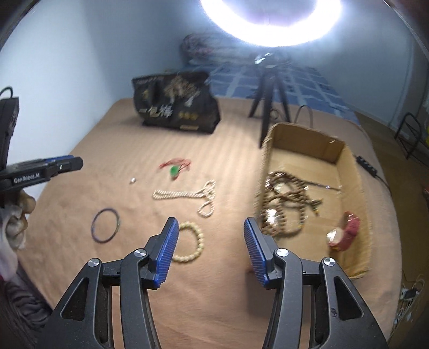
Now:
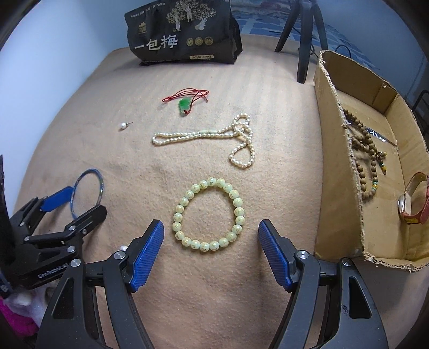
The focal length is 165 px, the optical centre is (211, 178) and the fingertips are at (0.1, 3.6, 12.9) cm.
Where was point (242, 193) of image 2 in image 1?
[204, 231]
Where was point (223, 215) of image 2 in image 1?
[192, 242]
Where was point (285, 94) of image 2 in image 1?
[244, 162]
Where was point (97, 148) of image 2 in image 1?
[113, 192]
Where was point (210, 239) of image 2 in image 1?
[184, 255]
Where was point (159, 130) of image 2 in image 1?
[157, 188]
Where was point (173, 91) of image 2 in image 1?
[167, 158]
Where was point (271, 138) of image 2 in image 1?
[226, 197]
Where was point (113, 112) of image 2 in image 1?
[123, 166]
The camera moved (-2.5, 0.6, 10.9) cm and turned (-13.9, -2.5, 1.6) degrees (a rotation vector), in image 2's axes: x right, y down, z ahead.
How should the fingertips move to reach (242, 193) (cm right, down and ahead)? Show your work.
In image 1: (204, 231)
Lens distortion: small
Without the rotation = (204, 231) rotated by (13.9, 2.5, -1.6) degrees = (212, 189)
Parallax in x = 212 - 242 = -30 px
Pixels from centre = 212 - 211 = 1 px
Depth = (focal length × move right - pixels from centre × move ahead) / parallax = (165 × (-2.5) - 1 × 10.9) / (-30) = (-412.5 - 10.9) / (-30) = -423.4 / (-30) = 14.1 cm
Right of the camera = (x - centre x) × depth / focal length = (242 - 211) × 14.1 / 165 = 2.6 cm
Down from the camera = (y - centre y) × depth / focal length = (193 - 178) × 14.1 / 165 = 1.3 cm
Offset = (right, down, depth) - fingertips = (2.6, 1.3, 14.1) - (0.1, 3.6, 12.9) = (2.5, -2.3, 1.2) cm
Between the fingers? no
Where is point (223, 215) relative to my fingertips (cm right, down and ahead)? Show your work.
In image 1: (192, 242)
Lens distortion: small
Without the rotation = (192, 242) rotated by (13.9, 2.5, -1.6) degrees = (201, 199)
Parallax in x = 201 - 223 = -22 px
Pixels from centre = 201 - 211 = -10 px
Depth = (focal length × move right - pixels from centre × move ahead) / parallax = (165 × (-2.5) - (-10) × 10.9) / (-22) = (-412.5 - (-109)) / (-22) = -303.5 / (-22) = 13.8 cm
Right of the camera = (x - centre x) × depth / focal length = (223 - 211) × 13.8 / 165 = 1.0 cm
Down from the camera = (y - centre y) × depth / focal length = (215 - 178) × 13.8 / 165 = 3.1 cm
Offset = (right, down, depth) - fingertips = (1.0, 3.1, 13.8) - (0.1, 3.6, 12.9) = (0.9, -0.5, 0.9) cm
Between the fingers? maybe
